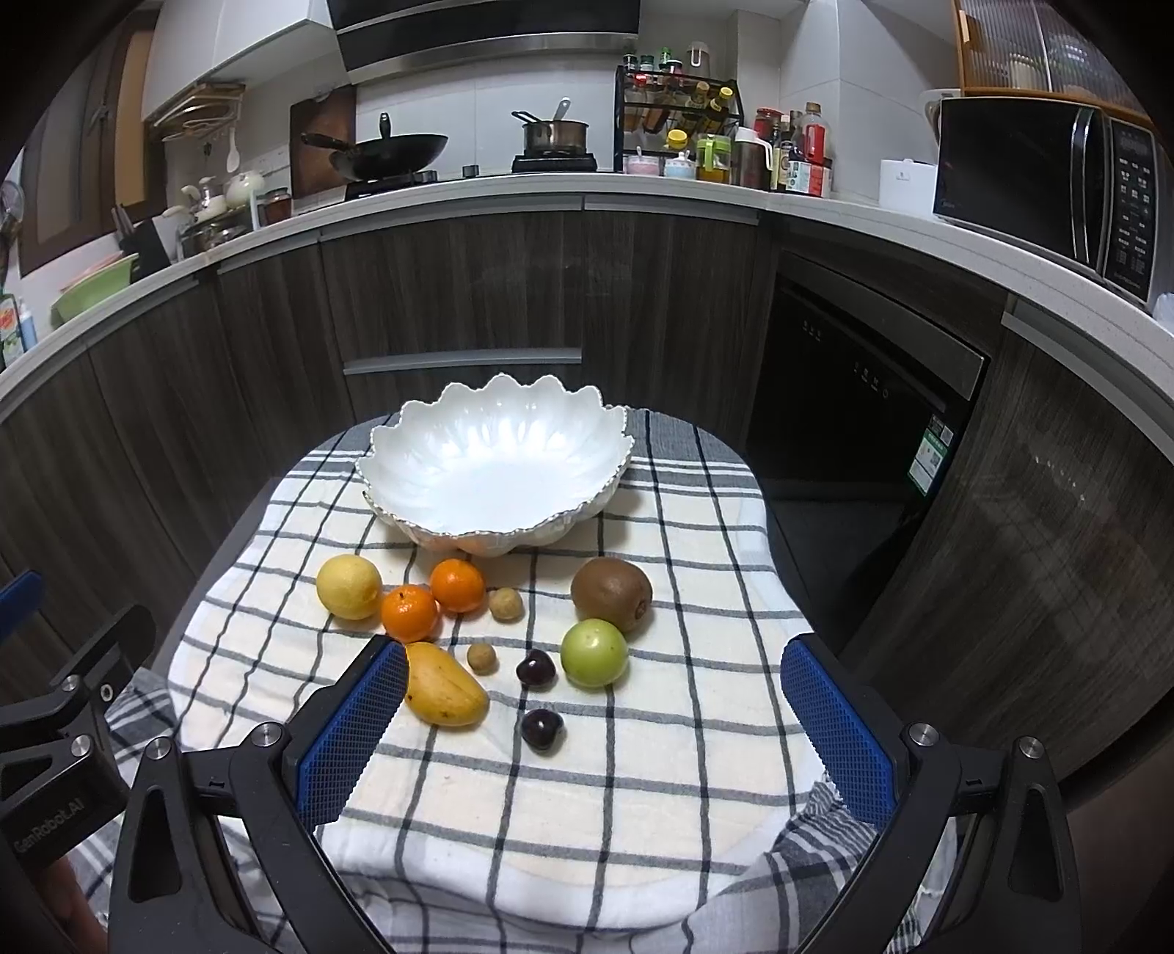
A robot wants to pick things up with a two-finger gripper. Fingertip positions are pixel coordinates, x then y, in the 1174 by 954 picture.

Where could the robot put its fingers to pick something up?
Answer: [[547, 661], [641, 665]]

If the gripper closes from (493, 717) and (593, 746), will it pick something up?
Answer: Yes

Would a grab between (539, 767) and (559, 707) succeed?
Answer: Yes

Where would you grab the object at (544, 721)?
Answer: [[507, 740], [579, 727]]

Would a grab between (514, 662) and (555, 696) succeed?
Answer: Yes

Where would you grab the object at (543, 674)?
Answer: [[513, 661], [555, 697]]

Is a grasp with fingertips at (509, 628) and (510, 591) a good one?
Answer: Yes

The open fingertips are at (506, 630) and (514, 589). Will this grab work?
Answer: Yes

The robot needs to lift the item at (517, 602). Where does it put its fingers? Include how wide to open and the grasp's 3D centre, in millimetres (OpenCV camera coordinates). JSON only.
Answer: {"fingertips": [[478, 629], [538, 594]], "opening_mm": 59, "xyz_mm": [-68, 86, 353]}

